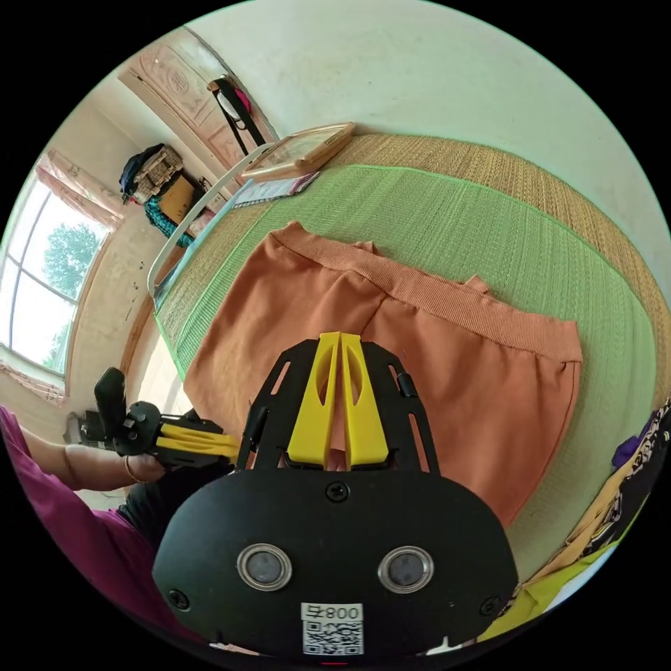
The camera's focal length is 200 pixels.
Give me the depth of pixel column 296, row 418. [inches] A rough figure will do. 3 in.
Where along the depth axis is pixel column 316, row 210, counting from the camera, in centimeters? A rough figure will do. 44 cm.
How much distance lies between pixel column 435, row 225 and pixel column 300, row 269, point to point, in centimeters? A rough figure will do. 28 cm.
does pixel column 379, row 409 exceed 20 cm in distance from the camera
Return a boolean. False
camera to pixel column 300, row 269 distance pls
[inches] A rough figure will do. 14 in.
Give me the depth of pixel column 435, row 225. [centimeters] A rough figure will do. 32 cm.
